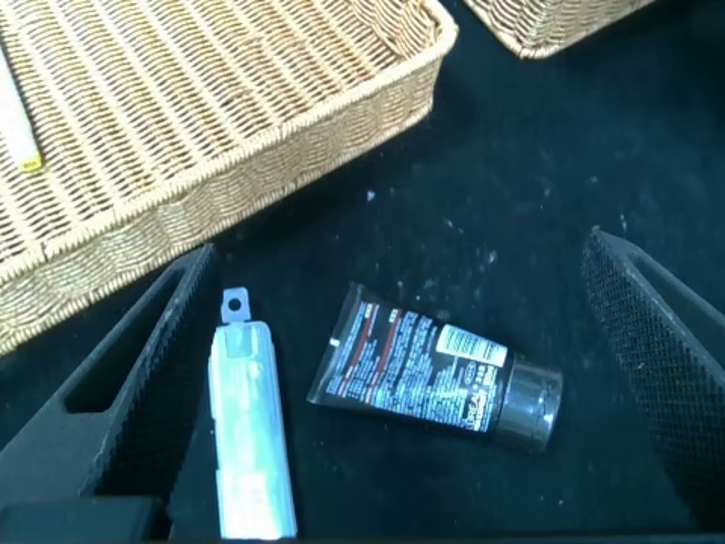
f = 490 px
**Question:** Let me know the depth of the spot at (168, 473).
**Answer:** 8.8 centimeters

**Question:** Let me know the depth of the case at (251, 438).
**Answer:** 25.8 centimeters

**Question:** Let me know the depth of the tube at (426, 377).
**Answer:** 26.0 centimeters

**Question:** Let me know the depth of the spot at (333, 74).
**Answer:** 35.8 centimeters

